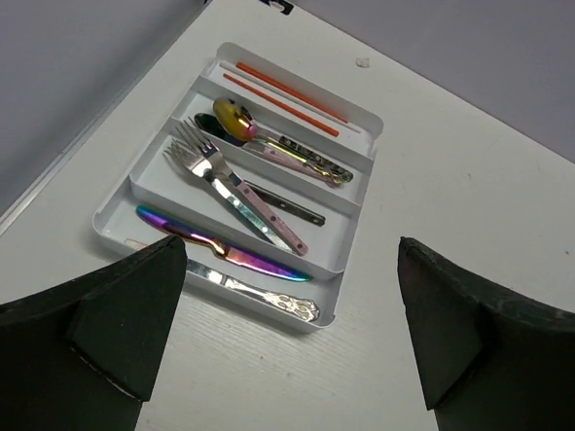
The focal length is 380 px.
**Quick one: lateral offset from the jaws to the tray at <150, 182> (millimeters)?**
Left by 176 mm.

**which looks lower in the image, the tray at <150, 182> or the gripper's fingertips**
The gripper's fingertips.

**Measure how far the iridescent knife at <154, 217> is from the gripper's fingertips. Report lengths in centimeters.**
32.3 cm.

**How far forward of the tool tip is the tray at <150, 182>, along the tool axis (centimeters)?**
21.7 cm.

